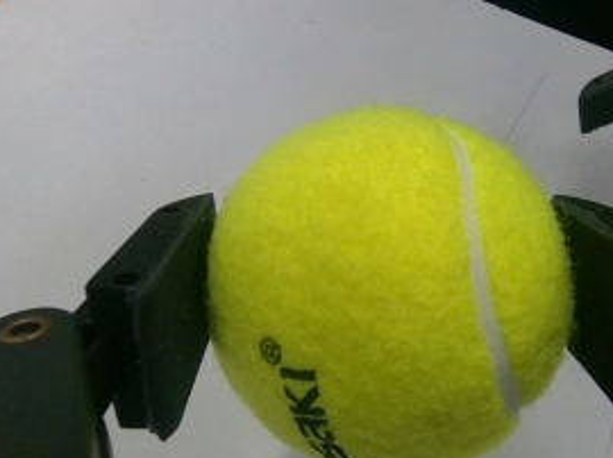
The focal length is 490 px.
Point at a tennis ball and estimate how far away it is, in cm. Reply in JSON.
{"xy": [391, 302], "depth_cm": 7.4}
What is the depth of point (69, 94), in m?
0.254
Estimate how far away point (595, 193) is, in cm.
26.9
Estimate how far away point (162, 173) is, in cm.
23.2
